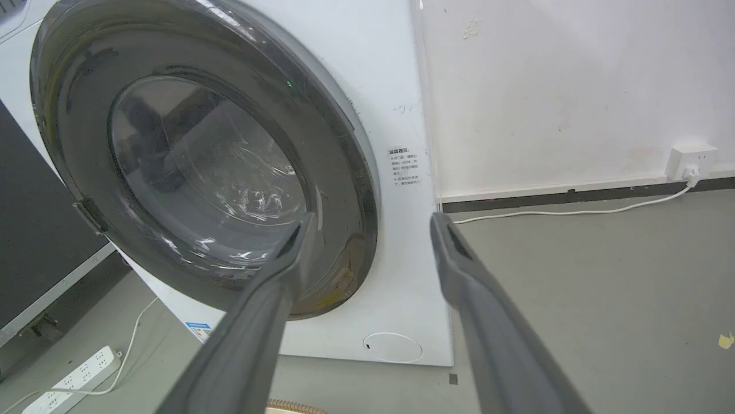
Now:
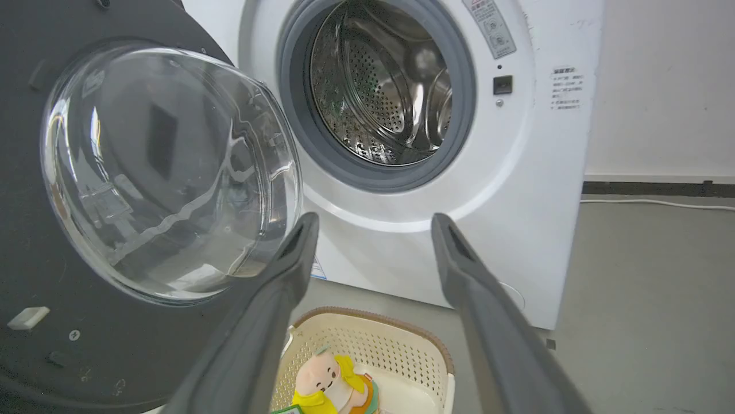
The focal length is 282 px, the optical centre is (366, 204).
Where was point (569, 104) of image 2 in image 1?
[410, 180]
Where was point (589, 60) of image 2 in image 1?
[418, 141]
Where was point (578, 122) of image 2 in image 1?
[422, 195]
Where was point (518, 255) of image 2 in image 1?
[404, 309]
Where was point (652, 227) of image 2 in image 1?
[531, 239]
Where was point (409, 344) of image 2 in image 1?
out of view
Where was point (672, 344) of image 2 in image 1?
[555, 357]
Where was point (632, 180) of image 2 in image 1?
[511, 195]
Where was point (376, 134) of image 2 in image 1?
hidden
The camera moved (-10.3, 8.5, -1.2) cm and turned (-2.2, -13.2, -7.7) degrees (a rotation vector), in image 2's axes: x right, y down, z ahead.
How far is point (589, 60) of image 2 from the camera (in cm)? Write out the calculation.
In image 1: (418, 141)
Lens distortion: too large to triangulate
Estimated depth ≈ 28.4 cm
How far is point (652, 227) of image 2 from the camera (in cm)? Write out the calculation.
In image 1: (531, 239)
Lens distortion: too large to triangulate
Estimated depth ≈ 68.7 cm
